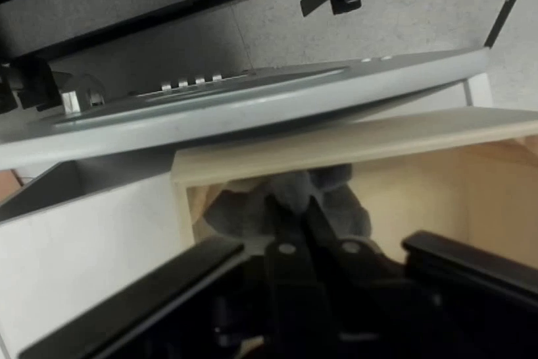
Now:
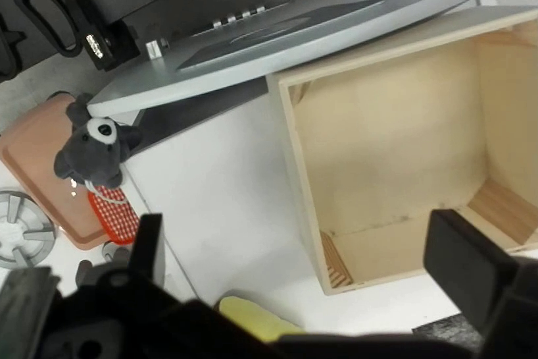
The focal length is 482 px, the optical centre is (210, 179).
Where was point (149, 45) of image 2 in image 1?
[67, 95]
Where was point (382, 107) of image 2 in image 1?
hidden
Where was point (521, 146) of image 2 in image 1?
hidden
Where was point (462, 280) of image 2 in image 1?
on the gripper
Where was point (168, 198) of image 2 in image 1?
[18, 300]
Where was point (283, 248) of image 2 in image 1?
out of view
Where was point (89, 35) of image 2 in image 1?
out of view
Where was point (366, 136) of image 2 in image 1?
hidden
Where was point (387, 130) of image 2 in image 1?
hidden
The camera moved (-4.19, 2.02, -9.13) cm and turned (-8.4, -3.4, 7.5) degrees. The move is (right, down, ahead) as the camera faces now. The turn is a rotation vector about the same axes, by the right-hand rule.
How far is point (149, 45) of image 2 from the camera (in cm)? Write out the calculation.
Same point in image 1: (67, 95)
Lens distortion: small
Without the rotation = (67, 95) rotated by (8.4, 3.4, -7.5) degrees = (79, 40)
Disparity in x = 79 - 149 = -70 px
Pixels from centre = 79 - 210 = -131 px
Depth = (focal length * move right - pixels from centre * move ahead) / disparity = (482 * (-4.19) - (-131) * (-9.13)) / (-70) = (-2019.58 - 1196.03) / (-70) = -3215.61 / (-70) = 45.9 cm
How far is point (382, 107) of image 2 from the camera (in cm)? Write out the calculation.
Same point in image 1: hidden, so can't triangulate
Depth: about 30.3 cm
